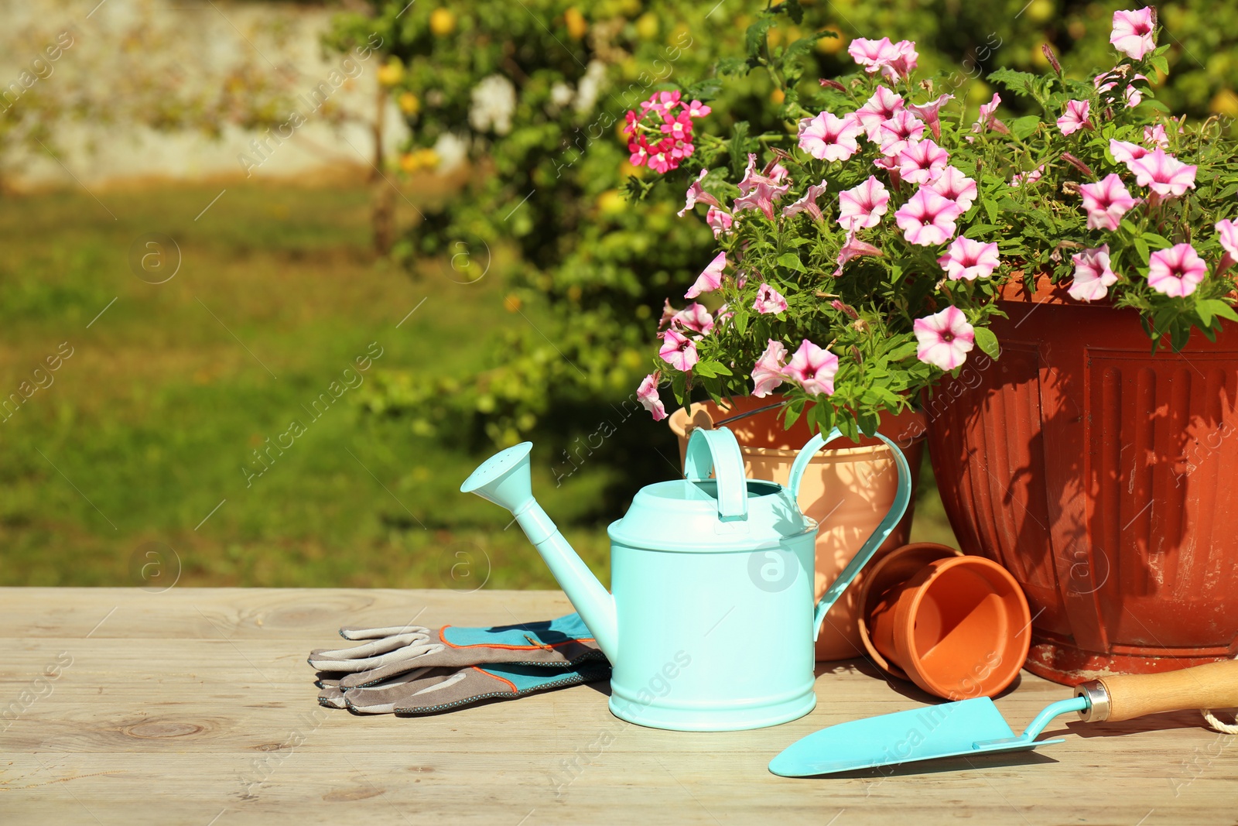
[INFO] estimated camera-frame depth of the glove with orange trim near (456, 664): 1.27 metres.
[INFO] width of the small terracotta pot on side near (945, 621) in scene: 0.11 metres.
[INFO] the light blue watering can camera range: 1.18 metres.
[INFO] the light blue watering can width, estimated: 0.28 metres.
